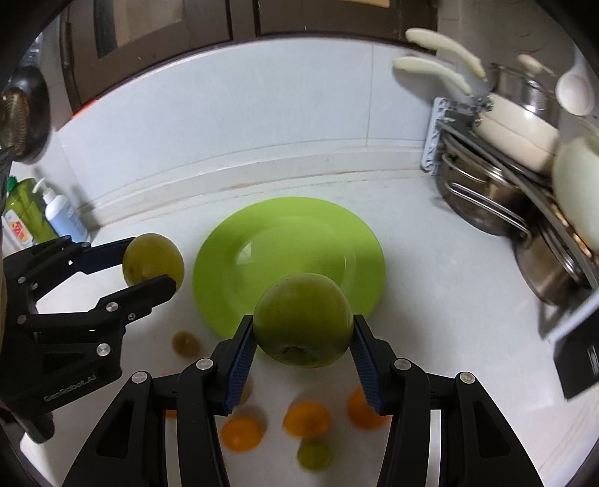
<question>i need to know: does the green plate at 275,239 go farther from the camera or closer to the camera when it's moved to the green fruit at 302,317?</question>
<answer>closer</answer>
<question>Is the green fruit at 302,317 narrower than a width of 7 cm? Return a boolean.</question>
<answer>true</answer>
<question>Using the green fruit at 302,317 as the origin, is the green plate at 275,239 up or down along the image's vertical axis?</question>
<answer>up</answer>
